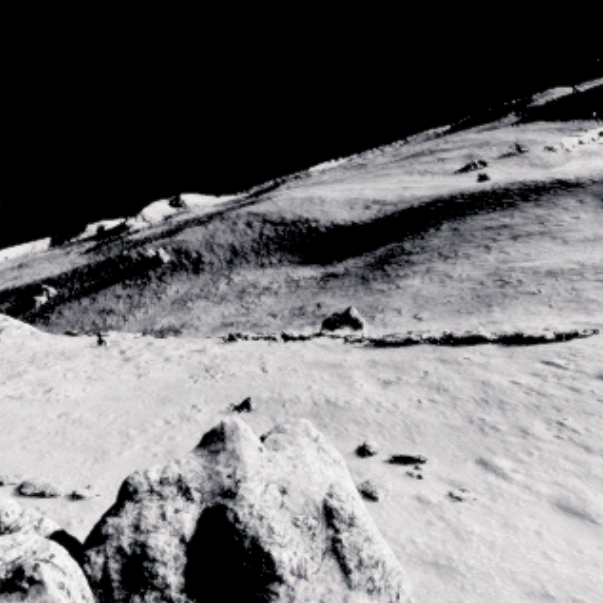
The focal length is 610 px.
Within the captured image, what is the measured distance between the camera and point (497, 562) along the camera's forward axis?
10.2 meters

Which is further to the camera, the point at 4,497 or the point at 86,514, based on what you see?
the point at 86,514

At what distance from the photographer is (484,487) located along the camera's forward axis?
42.5 feet

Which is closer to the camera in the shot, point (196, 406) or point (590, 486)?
point (590, 486)

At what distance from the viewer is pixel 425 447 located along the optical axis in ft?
49.4

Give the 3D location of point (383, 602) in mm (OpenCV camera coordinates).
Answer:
(892, 3217, 7555)

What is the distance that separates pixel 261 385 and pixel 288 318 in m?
45.9

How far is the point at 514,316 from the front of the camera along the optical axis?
3998cm

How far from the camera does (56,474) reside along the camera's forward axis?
1346 cm

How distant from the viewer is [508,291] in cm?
4594

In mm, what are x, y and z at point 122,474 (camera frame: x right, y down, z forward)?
(-3742, 3462, 13538)

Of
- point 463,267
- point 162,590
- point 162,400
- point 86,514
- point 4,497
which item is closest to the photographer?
point 162,590

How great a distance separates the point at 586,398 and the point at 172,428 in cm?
1109

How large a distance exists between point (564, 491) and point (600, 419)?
4061mm

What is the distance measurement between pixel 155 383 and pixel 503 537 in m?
14.2

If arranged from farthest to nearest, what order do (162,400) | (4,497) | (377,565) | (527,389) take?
(162,400), (527,389), (377,565), (4,497)

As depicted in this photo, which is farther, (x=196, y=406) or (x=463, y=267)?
(x=463, y=267)

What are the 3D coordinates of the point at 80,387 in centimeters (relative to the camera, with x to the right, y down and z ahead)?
(-772, 281, 2203)

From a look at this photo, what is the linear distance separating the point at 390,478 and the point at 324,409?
15.9 ft

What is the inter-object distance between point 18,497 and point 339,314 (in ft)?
106

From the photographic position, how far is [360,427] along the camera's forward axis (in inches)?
650

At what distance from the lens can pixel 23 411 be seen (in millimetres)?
18691

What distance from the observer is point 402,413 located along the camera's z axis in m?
17.3
